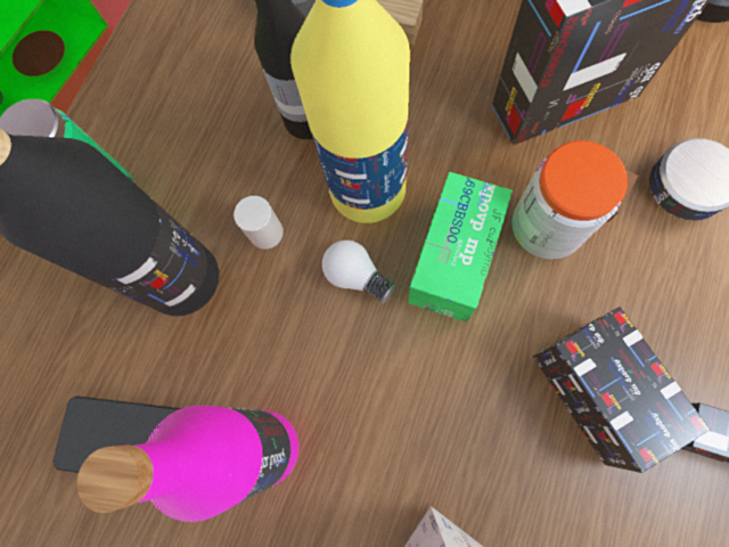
The camera sees the spot at pixel (328, 91) at a depth of 376 mm.
Measured from the camera, the closer of the bottle near (193, 463) and the bulb near (354, 270) is the bottle.
Seen from the camera, the box near (459, 246) lies at a depth of 515 mm.
